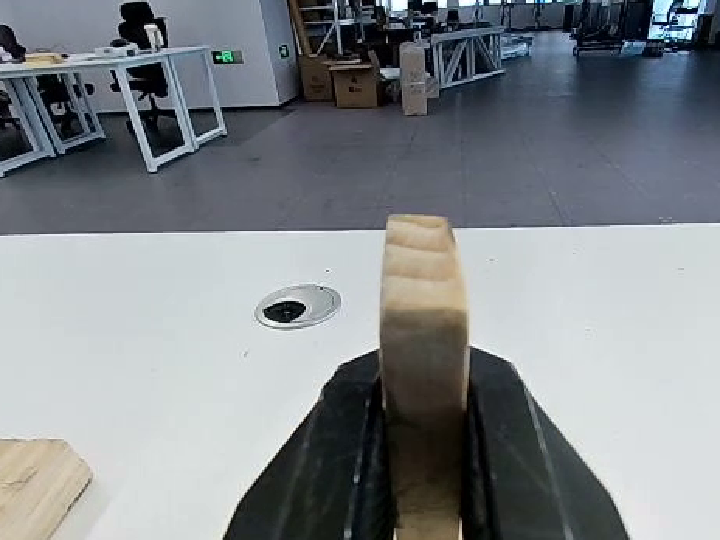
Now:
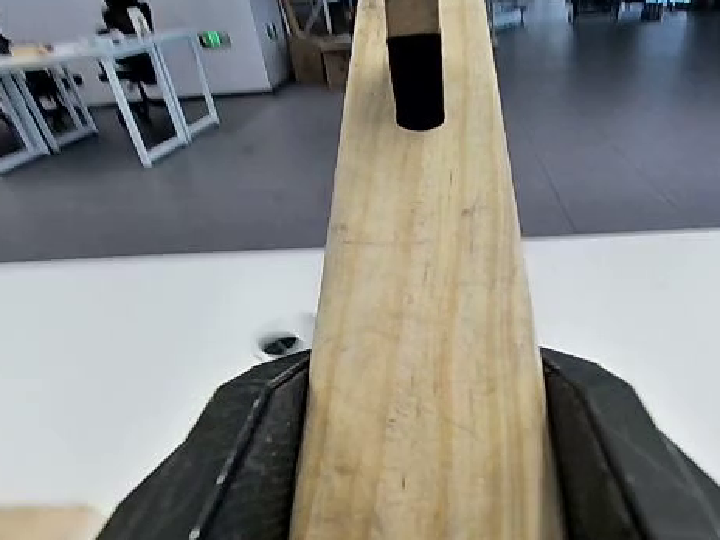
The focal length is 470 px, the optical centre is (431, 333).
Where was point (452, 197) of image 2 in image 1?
moved
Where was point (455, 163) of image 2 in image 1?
moved
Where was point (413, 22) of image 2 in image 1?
moved
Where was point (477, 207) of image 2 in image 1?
moved
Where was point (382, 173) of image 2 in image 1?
moved
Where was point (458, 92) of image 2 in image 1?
moved
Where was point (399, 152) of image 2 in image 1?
moved
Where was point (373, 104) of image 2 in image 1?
moved
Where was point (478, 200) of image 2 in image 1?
moved
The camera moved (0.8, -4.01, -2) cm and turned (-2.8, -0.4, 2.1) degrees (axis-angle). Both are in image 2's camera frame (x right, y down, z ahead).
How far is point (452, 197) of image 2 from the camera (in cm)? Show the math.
Same point in image 1: it moved, so can't triangulate
Depth ~ 10.2 cm
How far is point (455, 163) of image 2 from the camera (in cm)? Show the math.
Same point in image 1: it moved, so can't triangulate
Depth ~ 10.6 cm
